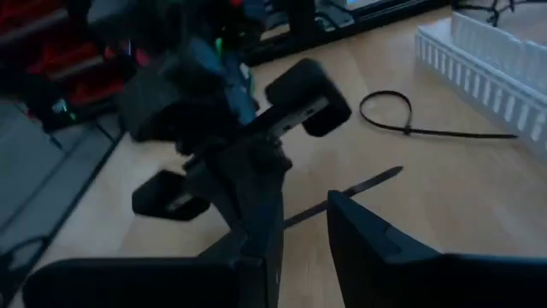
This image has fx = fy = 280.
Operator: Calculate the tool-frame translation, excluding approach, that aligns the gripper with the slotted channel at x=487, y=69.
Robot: 0.178 meters right, then 0.040 meters up.
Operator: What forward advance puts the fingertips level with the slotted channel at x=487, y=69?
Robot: 0.160 meters.
